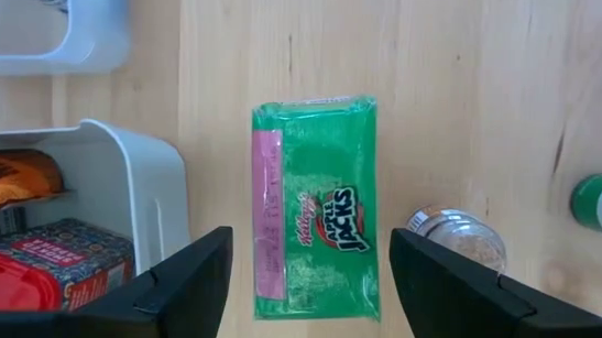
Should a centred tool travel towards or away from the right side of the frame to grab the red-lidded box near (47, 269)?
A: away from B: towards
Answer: A: away from
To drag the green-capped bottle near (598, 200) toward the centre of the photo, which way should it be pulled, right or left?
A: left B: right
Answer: A: left
